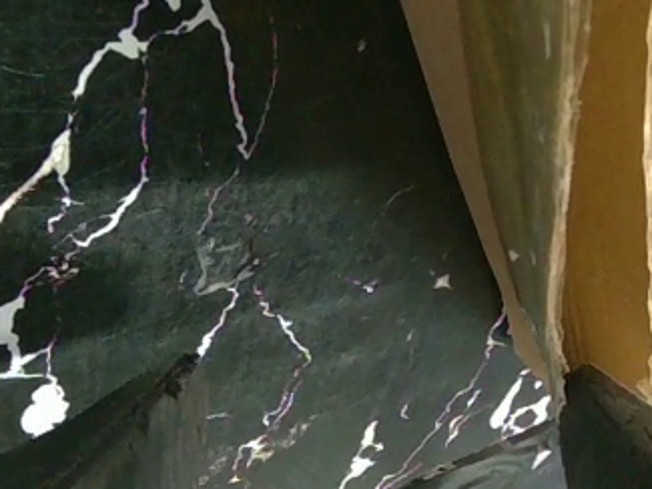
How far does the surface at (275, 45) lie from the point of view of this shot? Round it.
Its depth is about 14cm.

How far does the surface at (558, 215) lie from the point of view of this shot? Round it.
Its depth is about 12cm.

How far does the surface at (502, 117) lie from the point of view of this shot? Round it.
Its depth is about 12cm.

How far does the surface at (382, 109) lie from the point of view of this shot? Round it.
Its depth is about 16cm.

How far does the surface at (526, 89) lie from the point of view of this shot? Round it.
Its depth is about 11cm.

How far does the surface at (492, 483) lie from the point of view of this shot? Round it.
Its depth is about 34cm.

